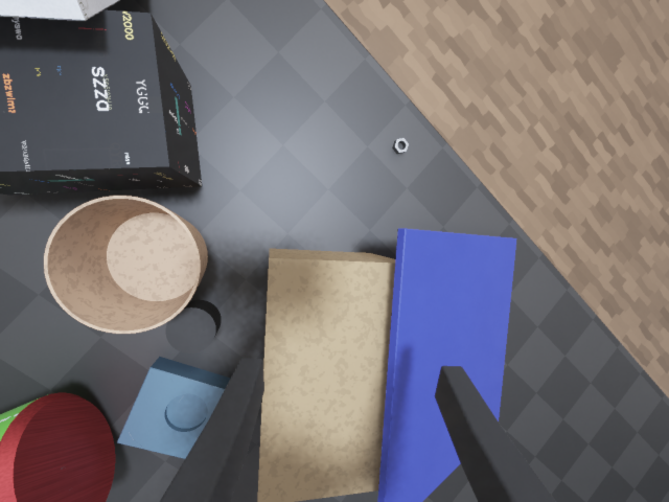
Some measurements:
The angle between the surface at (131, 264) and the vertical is 90 degrees.
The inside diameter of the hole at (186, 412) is 2.5 centimetres.
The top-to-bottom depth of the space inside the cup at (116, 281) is 4.2 centimetres.
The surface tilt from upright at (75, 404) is 1 degree.
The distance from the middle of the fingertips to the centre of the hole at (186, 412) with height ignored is 10.3 centimetres.
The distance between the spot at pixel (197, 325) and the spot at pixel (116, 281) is 5.6 centimetres.
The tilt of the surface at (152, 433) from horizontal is 0 degrees.
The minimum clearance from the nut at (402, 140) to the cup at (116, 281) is 14.7 centimetres.
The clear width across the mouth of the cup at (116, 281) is 6.6 centimetres.
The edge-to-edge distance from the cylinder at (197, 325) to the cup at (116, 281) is 0.4 centimetres.
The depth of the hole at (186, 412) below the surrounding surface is 0.3 centimetres.
